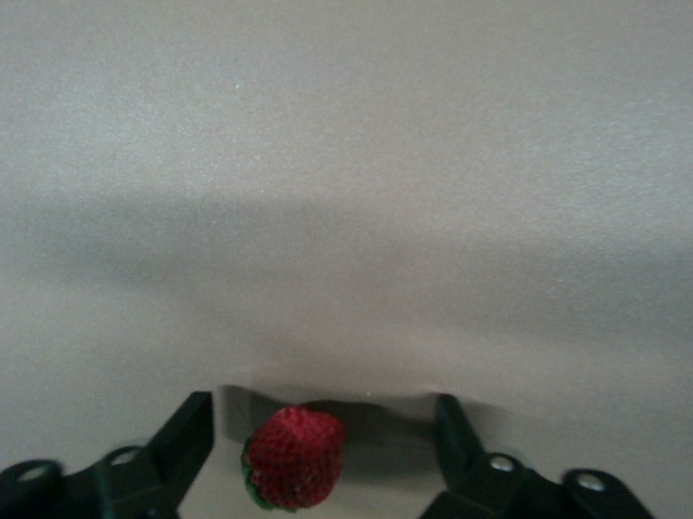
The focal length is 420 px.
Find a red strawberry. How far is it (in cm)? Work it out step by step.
Pixel: (292, 454)
Opposite edges: (243, 454), (341, 462)
Size in pixels = √((341 - 243)² + (462 - 454)²) = 98 px
True size ≈ 3.1 cm
Depth = focal length · true size / size in pixels = 420 · 3.1 / 98 = 13.3 cm
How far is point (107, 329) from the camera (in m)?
0.15
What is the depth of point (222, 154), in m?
0.14
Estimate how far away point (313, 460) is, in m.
0.12
